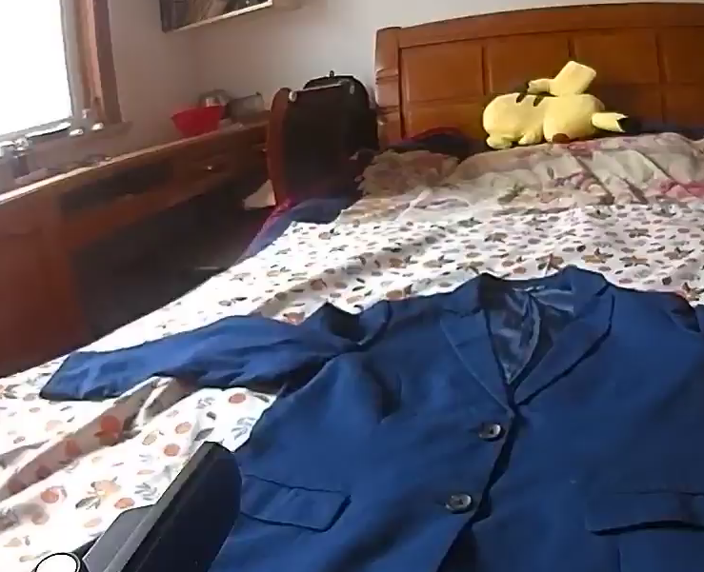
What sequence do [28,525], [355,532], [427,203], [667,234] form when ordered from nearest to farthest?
[355,532], [28,525], [667,234], [427,203]

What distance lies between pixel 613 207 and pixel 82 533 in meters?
1.12

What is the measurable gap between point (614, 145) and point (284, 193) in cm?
98.4

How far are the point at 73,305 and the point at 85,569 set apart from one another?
1539 millimetres

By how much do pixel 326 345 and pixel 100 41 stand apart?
1.86 m

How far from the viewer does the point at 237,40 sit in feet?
8.03

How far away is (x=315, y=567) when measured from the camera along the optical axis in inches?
14.31

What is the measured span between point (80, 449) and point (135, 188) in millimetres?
1253

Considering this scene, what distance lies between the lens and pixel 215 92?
2.54 m

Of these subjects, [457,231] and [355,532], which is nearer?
[355,532]

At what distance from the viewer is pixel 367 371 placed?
2.109 ft

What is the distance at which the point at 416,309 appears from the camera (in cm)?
80.5

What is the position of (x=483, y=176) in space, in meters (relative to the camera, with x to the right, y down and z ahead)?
(0.387, -0.329, 1.699)

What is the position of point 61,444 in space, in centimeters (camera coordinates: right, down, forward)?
(-33.5, 17.4, 58.6)

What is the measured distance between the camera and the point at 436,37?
205.7 centimetres

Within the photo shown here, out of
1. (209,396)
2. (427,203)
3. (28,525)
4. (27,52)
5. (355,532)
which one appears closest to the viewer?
(355,532)

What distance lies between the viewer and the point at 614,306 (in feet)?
2.17

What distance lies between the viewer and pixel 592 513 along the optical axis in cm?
34.9

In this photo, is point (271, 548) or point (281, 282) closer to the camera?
point (271, 548)

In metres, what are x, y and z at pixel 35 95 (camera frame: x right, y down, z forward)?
(-1.202, -0.673, 1.859)

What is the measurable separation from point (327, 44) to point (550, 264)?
5.735ft

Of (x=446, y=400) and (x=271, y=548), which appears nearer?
(x=271, y=548)

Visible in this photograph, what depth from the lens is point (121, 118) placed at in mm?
2107
